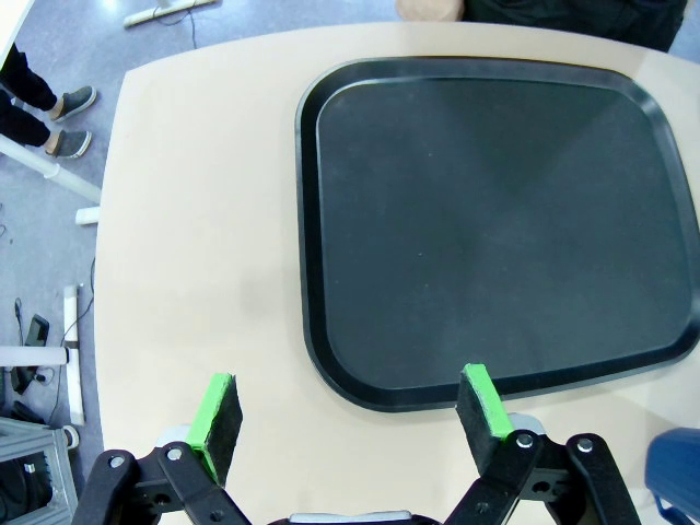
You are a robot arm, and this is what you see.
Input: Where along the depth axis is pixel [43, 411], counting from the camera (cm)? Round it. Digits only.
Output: 113
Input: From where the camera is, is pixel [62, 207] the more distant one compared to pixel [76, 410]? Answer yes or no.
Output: yes
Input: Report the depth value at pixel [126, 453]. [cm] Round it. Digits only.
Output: 9
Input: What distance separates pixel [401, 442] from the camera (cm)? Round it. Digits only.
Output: 25
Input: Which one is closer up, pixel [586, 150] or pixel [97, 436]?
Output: pixel [586, 150]
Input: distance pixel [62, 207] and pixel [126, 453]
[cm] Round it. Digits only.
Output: 163
